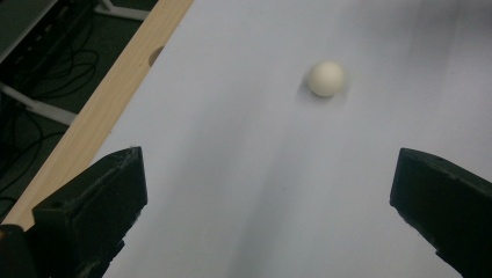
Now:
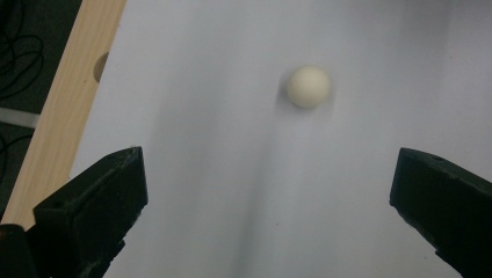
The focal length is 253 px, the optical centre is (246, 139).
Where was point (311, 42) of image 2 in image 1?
[333, 52]
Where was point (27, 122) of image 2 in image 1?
[66, 120]
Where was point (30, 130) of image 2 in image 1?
[66, 127]
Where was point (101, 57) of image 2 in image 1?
[157, 49]
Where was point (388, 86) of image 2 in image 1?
[396, 91]
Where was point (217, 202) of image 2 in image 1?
[233, 167]
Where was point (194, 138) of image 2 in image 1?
[222, 114]
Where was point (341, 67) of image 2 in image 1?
[357, 73]
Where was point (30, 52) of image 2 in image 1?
[86, 63]
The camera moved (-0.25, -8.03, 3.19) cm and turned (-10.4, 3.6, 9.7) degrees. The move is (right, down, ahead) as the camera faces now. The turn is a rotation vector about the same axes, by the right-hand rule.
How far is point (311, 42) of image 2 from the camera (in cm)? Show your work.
Same point in image 1: (333, 52)
Lens distortion: small
Without the rotation = (333, 52) rotated by (10.4, -3.6, -9.7) degrees = (302, -15)
Shift in y = -15 − 42 = -57 px
Pixels from centre = -15 − 139 = -154 px
Depth = (focal length × move down − pixels from centre × move ahead) ÷ shift = (253 × (-8.03) − (-154) × 3.19) ÷ (-57) = (-2031.59 − (-491.26)) ÷ (-57) = -1540.33 ÷ (-57) = 27.0 cm
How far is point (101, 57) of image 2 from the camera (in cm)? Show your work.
Same point in image 1: (157, 49)
Lens distortion: small
Without the rotation = (157, 49) rotated by (10.4, -3.6, -9.7) degrees = (111, 10)
Shift in y = 10 − 57 = -47 px
Pixels from centre = 10 − 139 = -129 px
Depth = (focal length × move down − pixels from centre × move ahead) ÷ shift = (253 × (-8.03) − (-129) × 3.19) ÷ (-47) = (-2031.59 − (-411.51)) ÷ (-47) = -1620.08 ÷ (-47) = 34.5 cm
